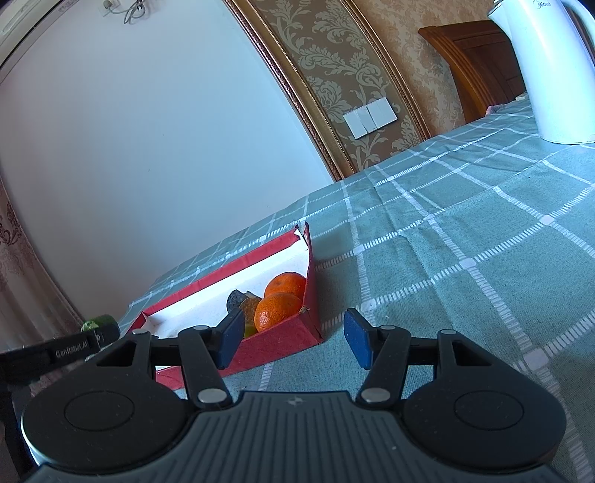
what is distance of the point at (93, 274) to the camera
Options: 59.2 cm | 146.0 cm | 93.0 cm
93.0 cm
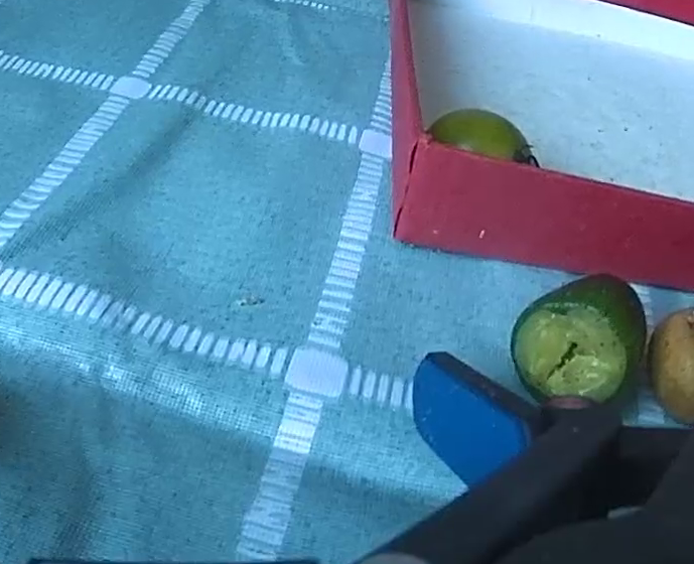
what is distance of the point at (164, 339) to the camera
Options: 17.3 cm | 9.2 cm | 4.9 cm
17.3 cm
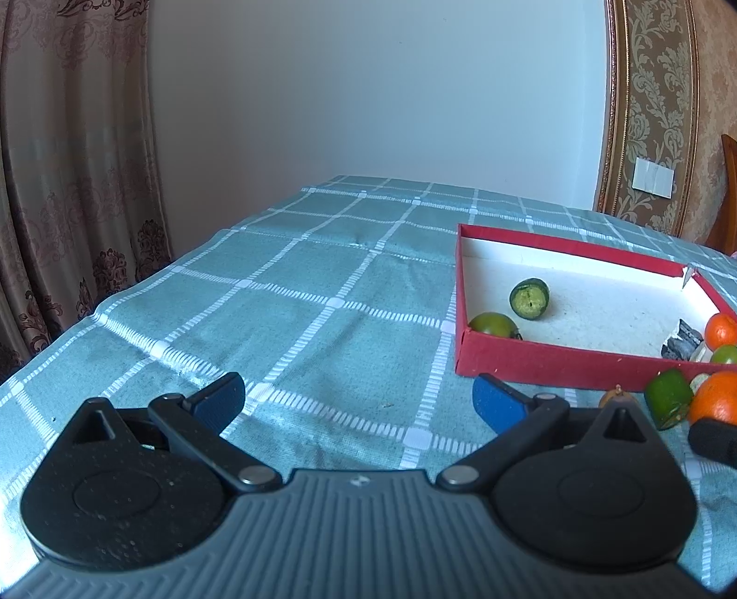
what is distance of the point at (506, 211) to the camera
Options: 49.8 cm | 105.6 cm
49.8 cm
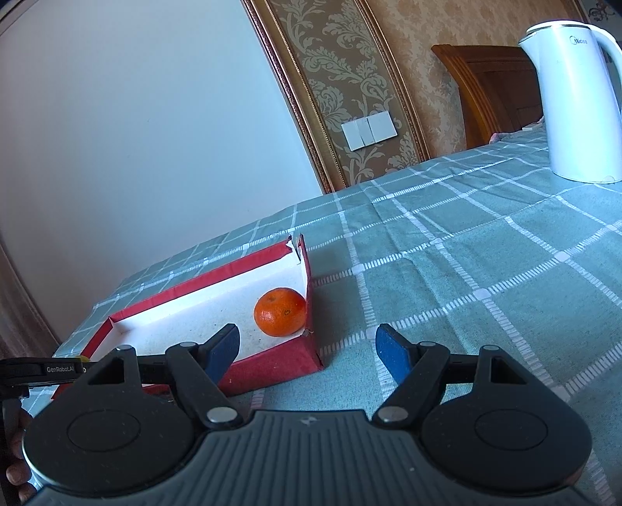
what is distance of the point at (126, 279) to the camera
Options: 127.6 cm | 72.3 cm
72.3 cm
